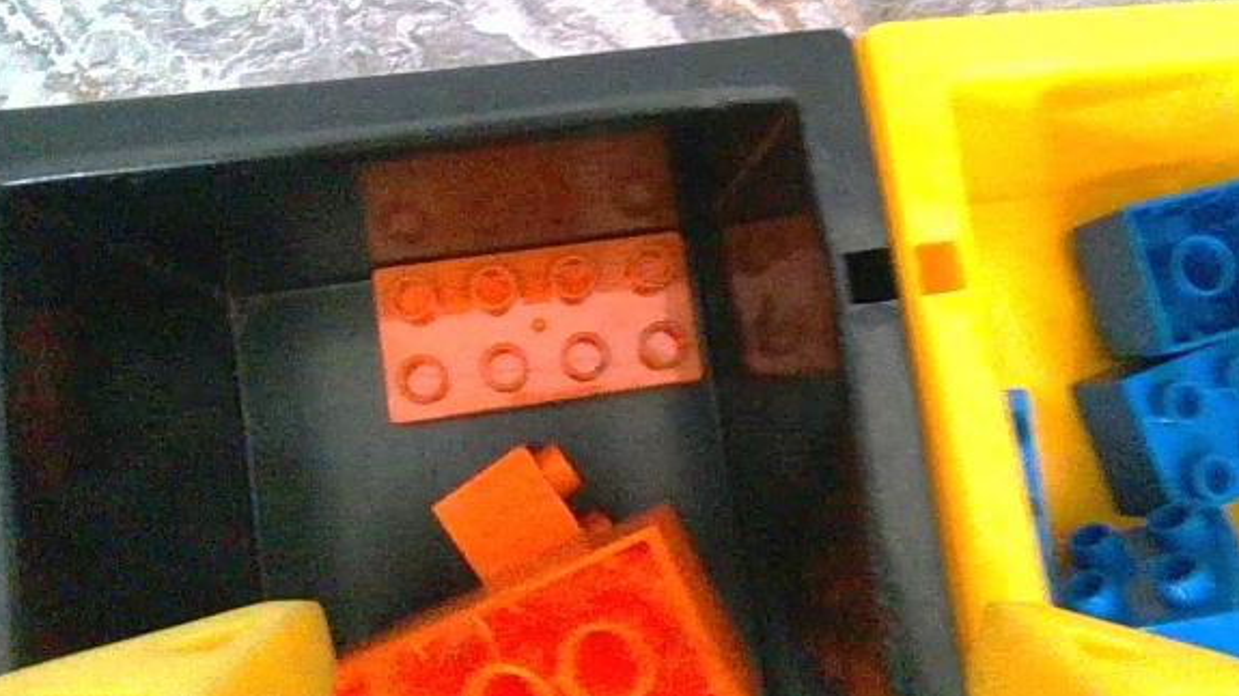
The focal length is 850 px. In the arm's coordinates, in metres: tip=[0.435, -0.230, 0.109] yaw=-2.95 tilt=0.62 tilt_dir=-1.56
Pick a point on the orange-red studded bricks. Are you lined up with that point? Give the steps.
Orange-red studded bricks: pixel (533, 666)
Where the gripper would land if lowered vertically: (622, 604)
Offset right in the image: about -0.013 m
Offset up in the image: about -0.009 m
Image right, in the arm's axes = (cos(yaw), sin(yaw)) = (cos(-2.95), sin(-2.95)) = (-0.982, -0.190)
Image up, in the arm's axes = (-sin(yaw), cos(yaw)) = (0.190, -0.982)
Move = offset right * image right + offset up * image up = -0.013 * (-0.982, -0.190) + (-0.009) * (0.190, -0.982) = (0.011, 0.011) m
Target = tip + move = (0.435, -0.230) + (0.011, 0.011) = (0.446, -0.219) m
Length of the move = sqrt(0.011^2 + 0.011^2) = 0.016 m
Lined up (within 0.02 m)? 0.016 < 0.02, so yes
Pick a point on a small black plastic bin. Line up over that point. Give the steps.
Small black plastic bin: pixel (414, 85)
Where the gripper would land if lowered vertically: (622, 604)
Offset right in the image: about -0.030 m
Offset up in the image: about 0.068 m
Image right, in the arm's axes = (cos(yaw), sin(yaw)) = (cos(-2.95), sin(-2.95)) = (-0.982, -0.190)
Image up, in the arm's axes = (-sin(yaw), cos(yaw)) = (0.190, -0.982)
Move = offset right * image right + offset up * image up = -0.030 * (-0.982, -0.190) + 0.068 * (0.190, -0.982) = (0.042, -0.061) m
Target = tip + move = (0.435, -0.230) + (0.042, -0.061) = (0.477, -0.291) m
Length of the move = sqrt(0.042^2 + (-0.061)^2) = 0.074 m
Lined up already (within 0.02 m)? 0.074 >= 0.02, so no
